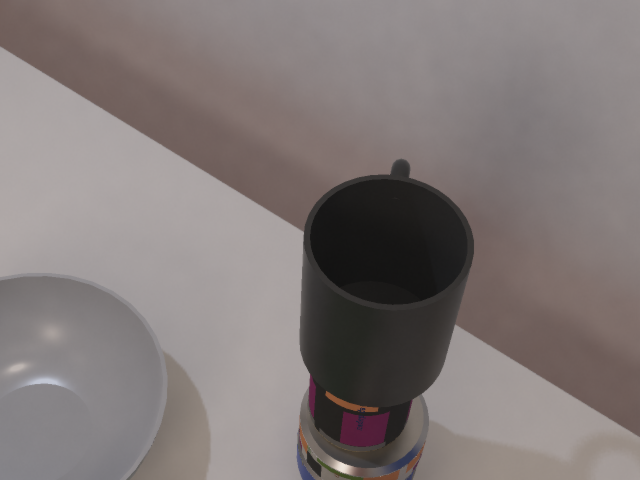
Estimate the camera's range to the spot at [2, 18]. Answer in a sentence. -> Its depth is about 44.1 inches.
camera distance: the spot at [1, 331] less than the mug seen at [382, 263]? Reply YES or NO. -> NO
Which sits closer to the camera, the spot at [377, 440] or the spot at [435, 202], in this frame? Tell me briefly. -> Looks like the spot at [435, 202].
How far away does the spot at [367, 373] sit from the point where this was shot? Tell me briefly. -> Close to 18.6 inches.
